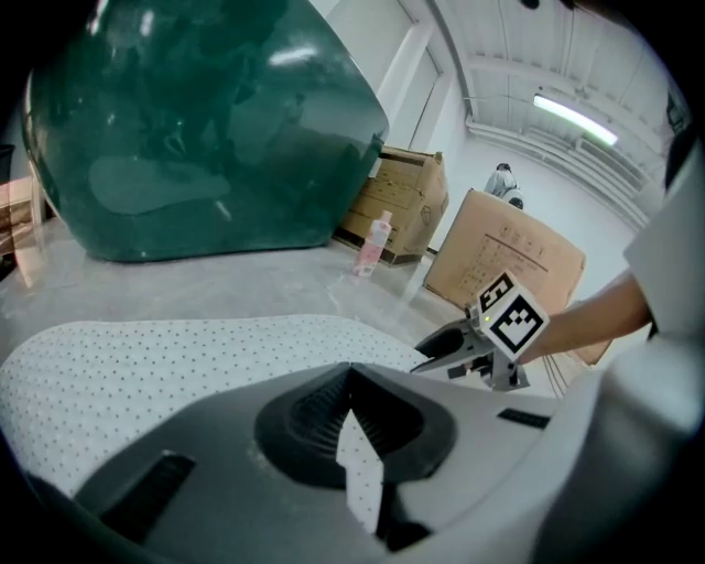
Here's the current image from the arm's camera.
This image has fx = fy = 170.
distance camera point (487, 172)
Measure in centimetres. 202.6 cm
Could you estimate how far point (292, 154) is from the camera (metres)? 0.291 m
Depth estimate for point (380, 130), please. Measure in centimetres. 43.7 cm
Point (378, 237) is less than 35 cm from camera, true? nope
